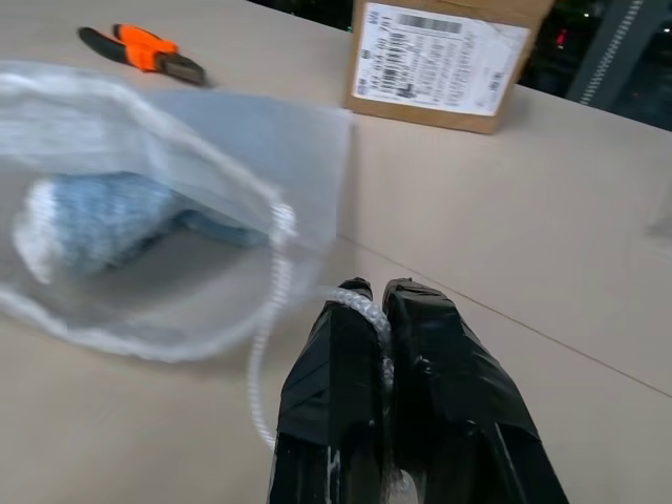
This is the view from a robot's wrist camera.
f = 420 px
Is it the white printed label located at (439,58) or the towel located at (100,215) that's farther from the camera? The white printed label
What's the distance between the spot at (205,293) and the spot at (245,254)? About 3cm
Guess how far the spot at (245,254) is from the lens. About 20cm
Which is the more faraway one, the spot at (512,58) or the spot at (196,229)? The spot at (512,58)
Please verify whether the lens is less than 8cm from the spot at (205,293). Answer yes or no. No
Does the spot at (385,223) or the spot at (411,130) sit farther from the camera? The spot at (411,130)
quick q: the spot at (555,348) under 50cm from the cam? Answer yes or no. Yes
